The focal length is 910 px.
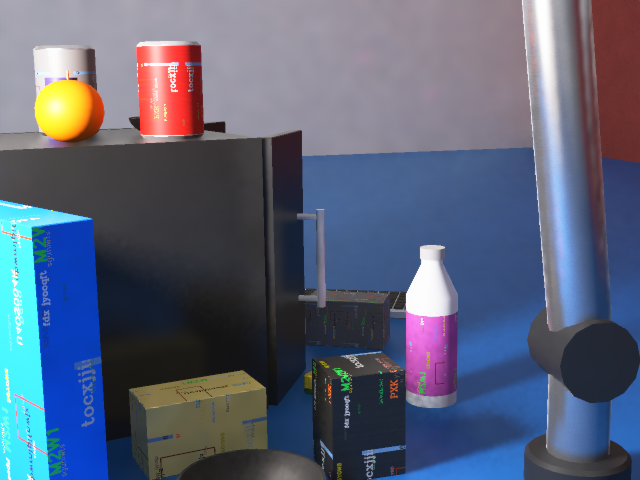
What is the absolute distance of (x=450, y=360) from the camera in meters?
1.09

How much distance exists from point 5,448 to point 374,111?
3.85 metres

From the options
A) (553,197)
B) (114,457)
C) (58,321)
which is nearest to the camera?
(58,321)

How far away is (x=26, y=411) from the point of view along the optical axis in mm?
762

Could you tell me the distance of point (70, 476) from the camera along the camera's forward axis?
0.76 metres

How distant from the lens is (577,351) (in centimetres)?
82.1

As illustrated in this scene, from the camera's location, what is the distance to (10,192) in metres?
0.92

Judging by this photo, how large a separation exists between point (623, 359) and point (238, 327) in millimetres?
443

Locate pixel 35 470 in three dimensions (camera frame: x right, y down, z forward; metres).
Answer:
(-0.240, 0.194, 0.765)

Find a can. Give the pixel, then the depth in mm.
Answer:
(170, 89), 1025 mm

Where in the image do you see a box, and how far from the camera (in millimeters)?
(359, 416), 892 millimeters

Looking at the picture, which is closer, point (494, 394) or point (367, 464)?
point (367, 464)

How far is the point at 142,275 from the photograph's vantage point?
3.286ft

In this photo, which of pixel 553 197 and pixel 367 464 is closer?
pixel 553 197

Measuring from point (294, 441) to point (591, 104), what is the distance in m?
0.48

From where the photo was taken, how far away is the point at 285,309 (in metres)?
1.13

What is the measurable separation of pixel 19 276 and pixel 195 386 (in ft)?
0.91

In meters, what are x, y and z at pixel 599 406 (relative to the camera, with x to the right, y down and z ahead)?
(0.261, 0.156, 0.848)

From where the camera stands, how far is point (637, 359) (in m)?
0.83
